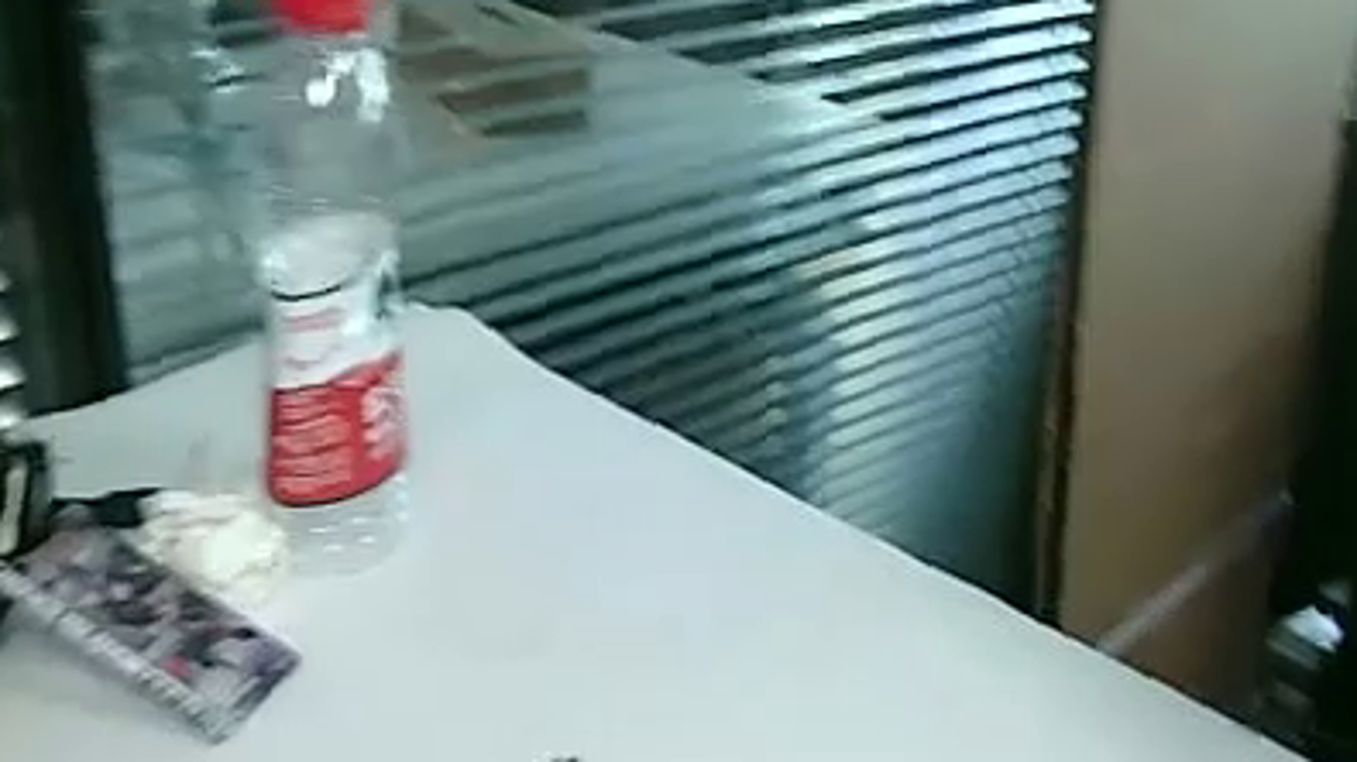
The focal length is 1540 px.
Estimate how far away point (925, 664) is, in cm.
56.9
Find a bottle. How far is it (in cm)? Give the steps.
Pixel: (338, 492)
Edges: (259, 265), (397, 261)
Apparent size = √((397 - 259)² + (265 - 261)²) = 138 px
True size ≈ 5.0 cm
Depth = focal length × true size / apparent size = 1540 × 5.0 / 138 = 55.8 cm
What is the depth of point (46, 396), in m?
0.712
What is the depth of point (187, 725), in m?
0.520
